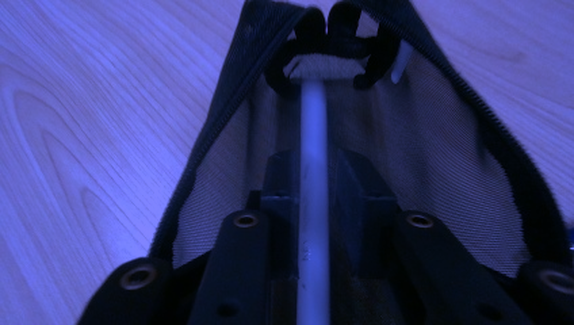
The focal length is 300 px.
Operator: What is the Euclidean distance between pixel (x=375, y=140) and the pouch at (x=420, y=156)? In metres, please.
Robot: Roughly 0.02 metres
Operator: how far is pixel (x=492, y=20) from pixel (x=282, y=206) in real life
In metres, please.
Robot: Roughly 0.18 metres
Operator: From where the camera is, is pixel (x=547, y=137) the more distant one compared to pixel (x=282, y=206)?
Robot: Yep
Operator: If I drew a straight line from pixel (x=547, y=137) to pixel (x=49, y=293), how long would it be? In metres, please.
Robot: Roughly 0.26 metres
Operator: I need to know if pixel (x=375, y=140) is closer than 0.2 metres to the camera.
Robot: Yep
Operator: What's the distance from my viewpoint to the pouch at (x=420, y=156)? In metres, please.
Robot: Roughly 0.15 metres
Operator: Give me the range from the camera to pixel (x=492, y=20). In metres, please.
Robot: Roughly 0.17 metres
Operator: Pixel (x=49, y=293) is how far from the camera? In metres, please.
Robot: Roughly 0.15 metres
